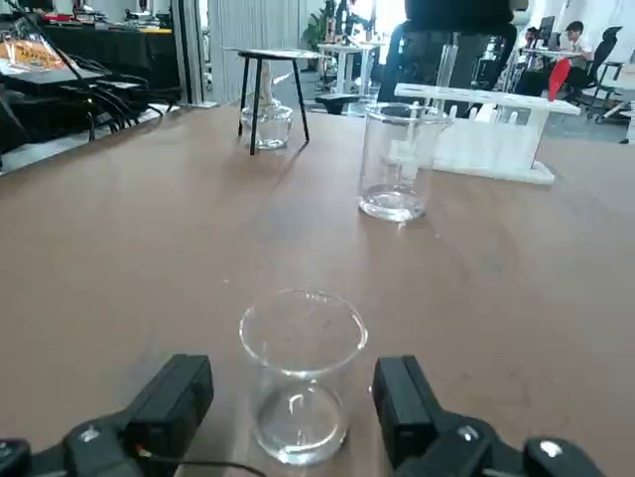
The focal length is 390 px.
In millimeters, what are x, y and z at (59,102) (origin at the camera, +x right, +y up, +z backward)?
(-399, 213, -581)

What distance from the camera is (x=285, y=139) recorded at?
0.582 m

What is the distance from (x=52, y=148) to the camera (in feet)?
1.701

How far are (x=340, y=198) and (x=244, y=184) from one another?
0.112 meters

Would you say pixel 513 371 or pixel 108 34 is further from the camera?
pixel 108 34

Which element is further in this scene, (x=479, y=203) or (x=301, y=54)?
(x=301, y=54)

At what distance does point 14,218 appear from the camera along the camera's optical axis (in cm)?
33.8

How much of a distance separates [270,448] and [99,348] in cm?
11.5

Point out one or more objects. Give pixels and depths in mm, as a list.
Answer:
- small stand [275,55]: 485 mm

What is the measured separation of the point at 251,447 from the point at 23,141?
1.717 ft

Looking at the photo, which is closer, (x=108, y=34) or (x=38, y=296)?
(x=38, y=296)

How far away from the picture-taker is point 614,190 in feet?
1.627

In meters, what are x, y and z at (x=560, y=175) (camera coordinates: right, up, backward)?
(0.338, 0.095, -0.538)

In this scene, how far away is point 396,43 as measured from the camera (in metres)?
1.595

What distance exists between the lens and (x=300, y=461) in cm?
16.3

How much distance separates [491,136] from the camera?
0.509m

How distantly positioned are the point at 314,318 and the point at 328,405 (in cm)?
6.5

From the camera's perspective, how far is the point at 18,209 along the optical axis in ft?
1.160
